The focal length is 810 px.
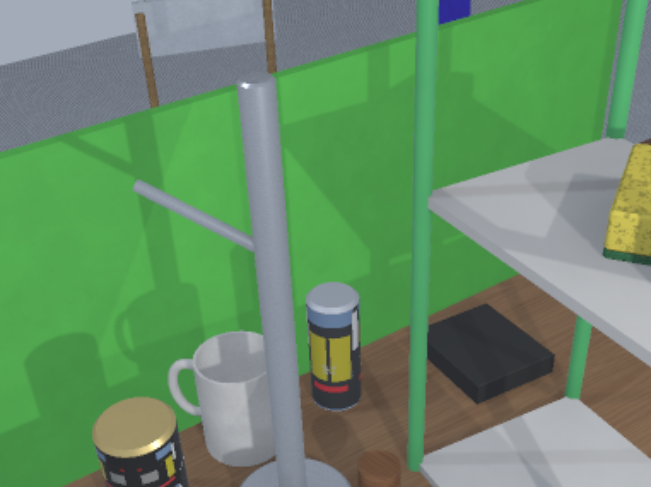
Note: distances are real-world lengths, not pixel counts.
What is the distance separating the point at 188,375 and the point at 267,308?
2.073 feet

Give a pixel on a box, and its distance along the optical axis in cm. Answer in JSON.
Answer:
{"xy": [486, 352], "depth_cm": 88.9}

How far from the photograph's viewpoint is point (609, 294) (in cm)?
51.0

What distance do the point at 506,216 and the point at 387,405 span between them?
330 millimetres

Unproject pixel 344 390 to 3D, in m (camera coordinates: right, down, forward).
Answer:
(0.019, 0.152, 0.836)

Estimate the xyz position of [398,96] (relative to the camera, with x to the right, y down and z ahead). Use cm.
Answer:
(10.6, -21.5, 121.7)

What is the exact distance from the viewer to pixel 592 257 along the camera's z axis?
1.794ft

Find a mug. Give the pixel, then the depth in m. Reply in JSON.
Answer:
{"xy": [231, 405], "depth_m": 0.748}

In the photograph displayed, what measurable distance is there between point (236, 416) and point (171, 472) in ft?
0.287

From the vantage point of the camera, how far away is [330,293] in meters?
0.807

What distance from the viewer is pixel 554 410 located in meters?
0.833

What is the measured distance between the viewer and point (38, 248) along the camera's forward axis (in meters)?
0.975

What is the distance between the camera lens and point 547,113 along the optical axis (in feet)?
4.687

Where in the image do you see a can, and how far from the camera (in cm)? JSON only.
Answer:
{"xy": [334, 346], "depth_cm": 80.4}

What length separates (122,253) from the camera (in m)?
1.048

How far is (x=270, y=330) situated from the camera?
2.030 feet
